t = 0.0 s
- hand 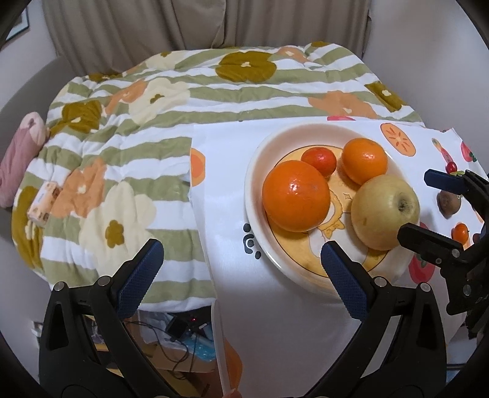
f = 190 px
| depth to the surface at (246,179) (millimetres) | 167 |
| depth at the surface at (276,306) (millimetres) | 135 |
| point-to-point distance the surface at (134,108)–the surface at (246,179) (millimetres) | 675 |
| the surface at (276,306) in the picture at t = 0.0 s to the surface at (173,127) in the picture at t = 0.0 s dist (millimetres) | 552 |
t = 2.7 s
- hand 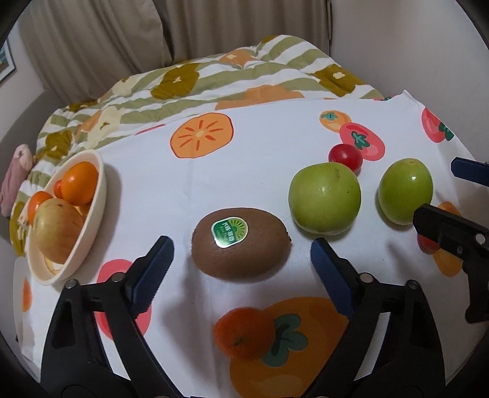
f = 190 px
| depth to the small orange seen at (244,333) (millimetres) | 79 |
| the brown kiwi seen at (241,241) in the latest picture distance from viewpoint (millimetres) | 104 |
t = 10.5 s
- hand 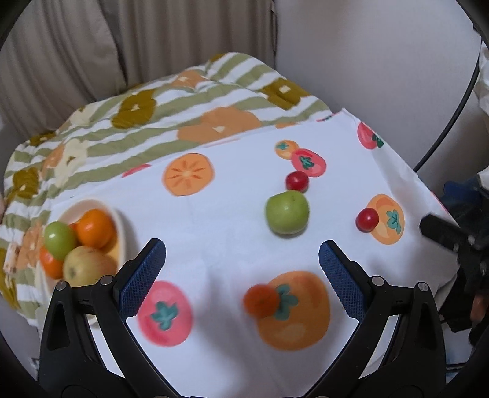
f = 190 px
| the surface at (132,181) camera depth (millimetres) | 284 |
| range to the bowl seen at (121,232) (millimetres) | 193 |
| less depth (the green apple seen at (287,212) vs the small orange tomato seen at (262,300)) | small orange tomato |
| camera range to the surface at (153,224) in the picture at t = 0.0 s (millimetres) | 394 |
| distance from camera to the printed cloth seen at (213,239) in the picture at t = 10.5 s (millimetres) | 225 |
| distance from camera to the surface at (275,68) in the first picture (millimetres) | 647 |
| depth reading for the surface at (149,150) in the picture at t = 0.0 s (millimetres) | 501 |
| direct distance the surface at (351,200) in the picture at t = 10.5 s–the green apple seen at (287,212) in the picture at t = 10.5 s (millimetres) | 130 |
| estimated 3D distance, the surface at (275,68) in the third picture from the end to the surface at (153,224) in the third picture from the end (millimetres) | 708 |
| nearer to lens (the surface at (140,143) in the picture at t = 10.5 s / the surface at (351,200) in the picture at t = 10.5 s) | surface at (351,200) in the picture at t = 10.5 s |
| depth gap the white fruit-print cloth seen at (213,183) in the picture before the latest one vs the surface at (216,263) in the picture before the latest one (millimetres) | 72 |
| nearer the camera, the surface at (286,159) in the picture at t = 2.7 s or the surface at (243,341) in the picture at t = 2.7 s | surface at (243,341) in the picture at t = 2.7 s |
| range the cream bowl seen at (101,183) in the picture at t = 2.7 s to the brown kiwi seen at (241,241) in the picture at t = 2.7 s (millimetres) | 161 |
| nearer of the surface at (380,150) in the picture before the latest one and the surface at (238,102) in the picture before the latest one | surface at (380,150) in the picture before the latest one |
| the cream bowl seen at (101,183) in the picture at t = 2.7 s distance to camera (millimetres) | 157 |
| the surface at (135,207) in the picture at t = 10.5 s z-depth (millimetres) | 252 |
